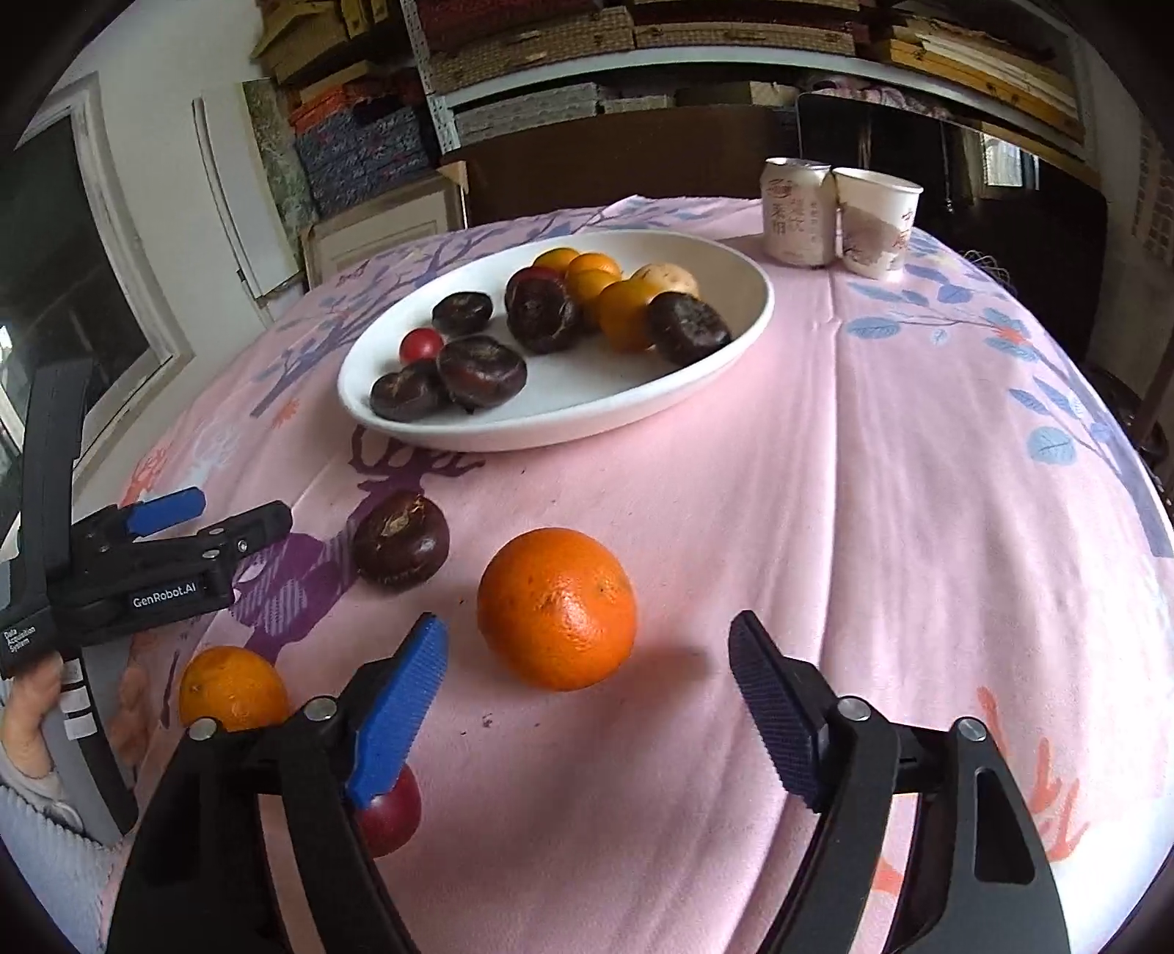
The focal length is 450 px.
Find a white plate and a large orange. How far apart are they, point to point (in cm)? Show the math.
White plate: pixel (742, 335), depth ≈ 18.3 cm
Large orange: pixel (556, 607), depth ≈ 10.6 cm
Gap across the image ≈ 12.4 cm
Depth gap = 18.3 − 10.6 = 7.7 cm
Straight-line distance = √(gap across the image² + depth gap²) = √(12.4² + 7.7²) = 14.6 cm
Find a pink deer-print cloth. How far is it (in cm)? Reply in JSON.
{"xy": [918, 514], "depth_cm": 13.7}
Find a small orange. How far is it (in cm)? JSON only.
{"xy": [233, 690], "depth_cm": 10.4}
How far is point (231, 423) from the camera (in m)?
0.310
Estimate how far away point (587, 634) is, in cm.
10.7
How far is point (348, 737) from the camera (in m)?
0.065
